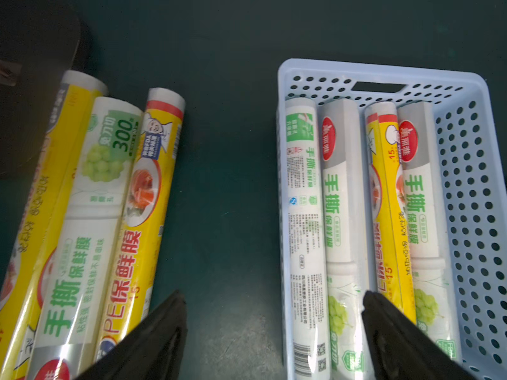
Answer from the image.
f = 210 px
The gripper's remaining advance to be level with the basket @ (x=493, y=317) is 9 centimetres.
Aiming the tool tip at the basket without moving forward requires 25 centimetres to the right and 15 centimetres down.
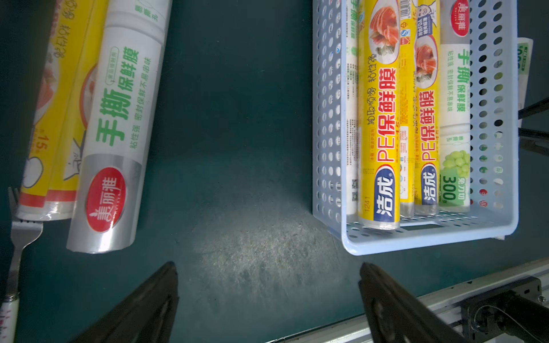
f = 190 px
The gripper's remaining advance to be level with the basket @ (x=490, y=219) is 14 centimetres.
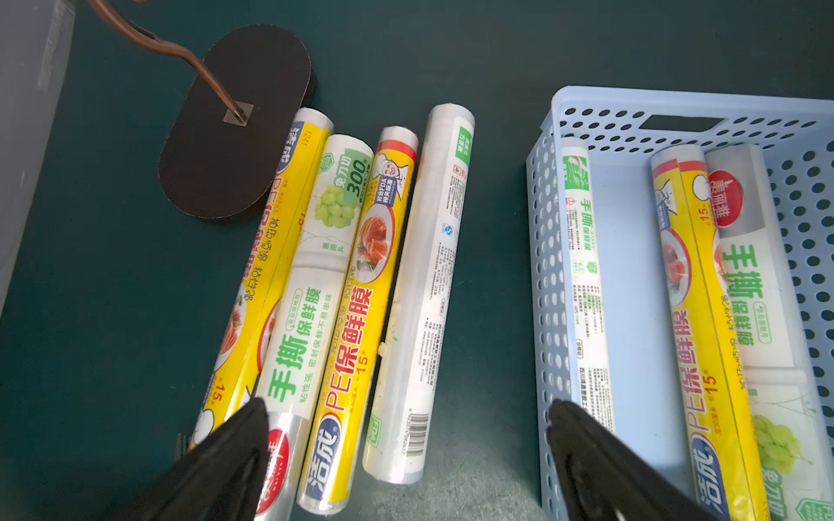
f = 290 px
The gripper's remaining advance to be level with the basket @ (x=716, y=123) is 23 centimetres.
